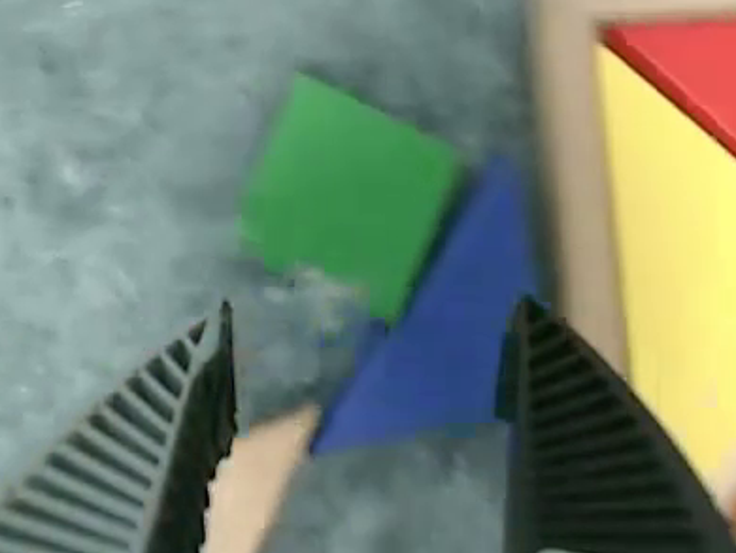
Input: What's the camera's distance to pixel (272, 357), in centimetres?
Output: approximately 16.9 centimeters
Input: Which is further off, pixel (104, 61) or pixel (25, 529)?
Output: pixel (104, 61)
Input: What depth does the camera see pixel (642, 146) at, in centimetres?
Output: approximately 16.8 centimeters
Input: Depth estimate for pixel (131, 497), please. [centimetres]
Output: approximately 9.0 centimeters
